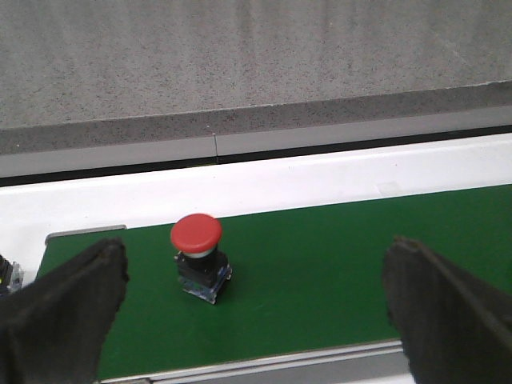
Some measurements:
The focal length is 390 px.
What's the actual width across the red button? Measure in centimetres. Leave out the unit.
3.6
How far off is the red button from whoever took this picture? Measure in centimetres. Leave out the unit.
28.2
